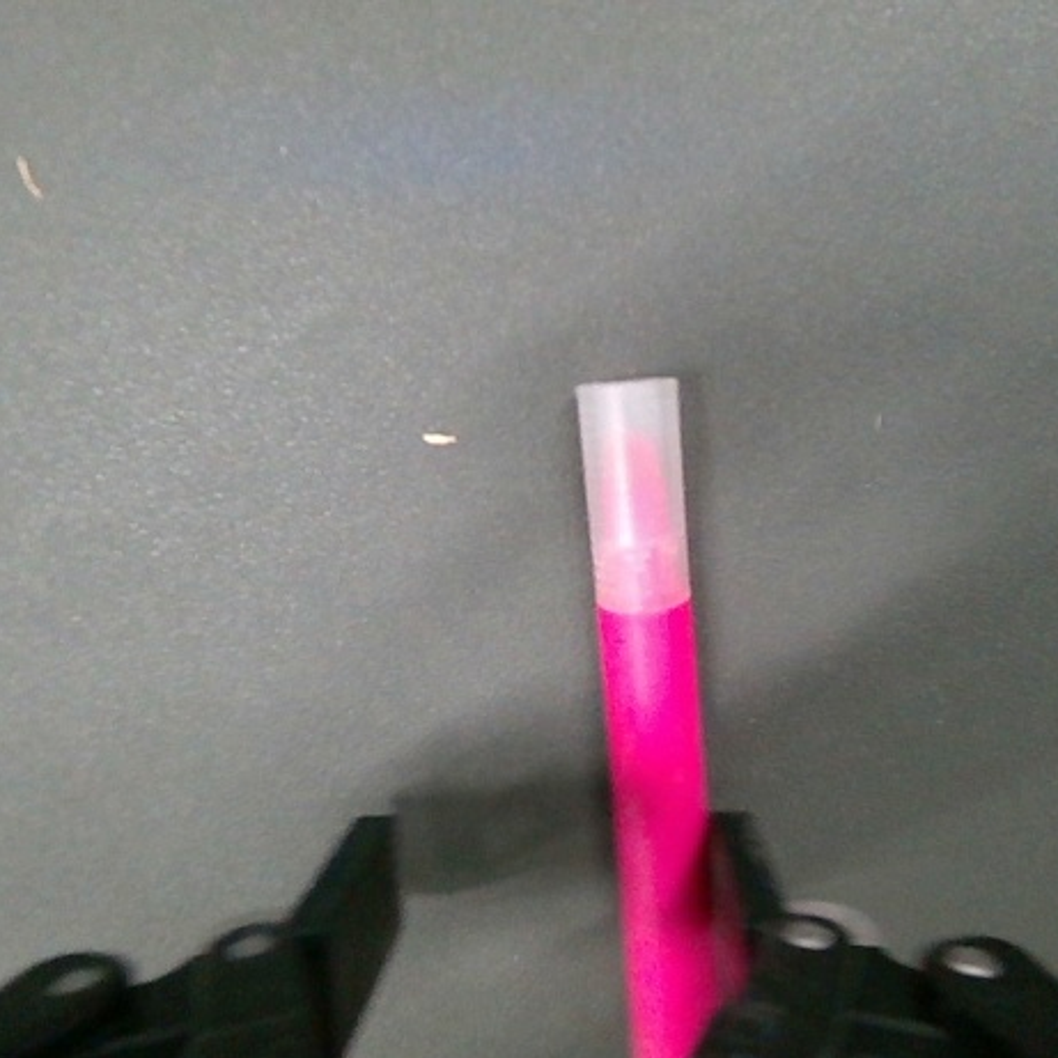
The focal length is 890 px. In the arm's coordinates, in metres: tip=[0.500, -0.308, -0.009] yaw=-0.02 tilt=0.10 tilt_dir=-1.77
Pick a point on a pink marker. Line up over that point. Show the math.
Pink marker: pixel (680, 976)
Spot straight below the gripper: (557, 893)
Offset right in the picture ≈ 0.022 m
Offset up in the picture ≈ -0.008 m
Picture right, in the arm's axes = (cos(yaw), sin(yaw)) = (cos(-0.02), sin(-0.02)) = (1.000, -0.020)
Picture up, in the arm's axes = (-sin(yaw), cos(yaw)) = (0.020, 1.000)
Move = offset right * picture right + offset up * picture up = 0.022 * (1.000, -0.020) + (-0.008) * (0.020, 1.000) = (0.022, -0.008) m
Goal = tip + move = (0.500, -0.308) + (0.022, -0.008) = (0.522, -0.316) m
Distance to move = sqrt(0.022^2 + (-0.008)^2) = 0.023 m
Lined up to begin with (within 0.02 m)? 0.023 >= 0.02, so no
